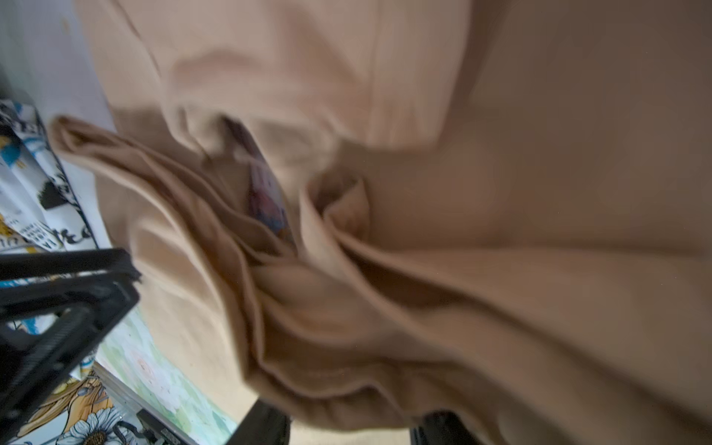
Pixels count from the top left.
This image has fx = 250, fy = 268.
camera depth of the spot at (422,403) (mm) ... 69
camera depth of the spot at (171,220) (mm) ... 89
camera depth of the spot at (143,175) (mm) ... 96
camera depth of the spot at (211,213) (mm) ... 93
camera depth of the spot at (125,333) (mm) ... 284
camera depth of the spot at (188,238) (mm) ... 88
